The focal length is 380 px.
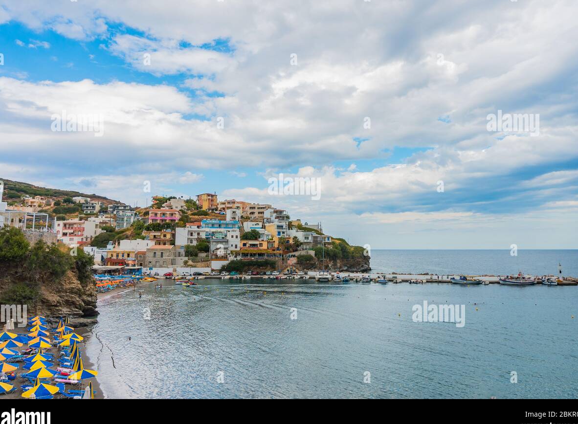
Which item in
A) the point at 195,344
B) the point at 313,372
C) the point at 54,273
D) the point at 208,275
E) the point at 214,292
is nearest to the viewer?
the point at 313,372

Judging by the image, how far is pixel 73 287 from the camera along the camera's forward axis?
127 feet

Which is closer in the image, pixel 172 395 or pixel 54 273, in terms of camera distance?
pixel 172 395

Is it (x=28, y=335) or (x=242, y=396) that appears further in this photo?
(x=28, y=335)

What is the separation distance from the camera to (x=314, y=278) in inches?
3084

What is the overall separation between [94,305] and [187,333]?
1492cm

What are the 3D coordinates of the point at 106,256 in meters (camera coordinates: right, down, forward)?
(-37.28, 9.13, 77.80)

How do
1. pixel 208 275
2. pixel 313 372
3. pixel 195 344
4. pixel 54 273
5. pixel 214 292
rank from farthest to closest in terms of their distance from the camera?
pixel 208 275
pixel 214 292
pixel 54 273
pixel 195 344
pixel 313 372

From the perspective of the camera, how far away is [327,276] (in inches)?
3008

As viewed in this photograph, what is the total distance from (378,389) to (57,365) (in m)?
19.3

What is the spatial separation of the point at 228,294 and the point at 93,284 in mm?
18202

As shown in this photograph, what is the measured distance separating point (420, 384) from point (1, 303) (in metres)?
32.8

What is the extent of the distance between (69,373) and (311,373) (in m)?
14.0

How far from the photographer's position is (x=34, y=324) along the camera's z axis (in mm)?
28806

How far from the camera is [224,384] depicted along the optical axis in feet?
72.9

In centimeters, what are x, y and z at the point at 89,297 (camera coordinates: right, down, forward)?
(-2171, 929, 4147)

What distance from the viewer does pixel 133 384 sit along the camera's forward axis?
71.9ft

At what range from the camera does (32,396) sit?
16733mm

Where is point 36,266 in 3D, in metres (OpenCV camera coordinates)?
(-22.63, 4.92, 34.15)

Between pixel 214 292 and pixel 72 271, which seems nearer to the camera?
pixel 72 271

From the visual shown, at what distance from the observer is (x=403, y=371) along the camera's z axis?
79.7 feet

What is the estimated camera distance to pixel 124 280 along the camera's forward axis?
219 feet

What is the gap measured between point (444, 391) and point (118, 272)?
6768cm
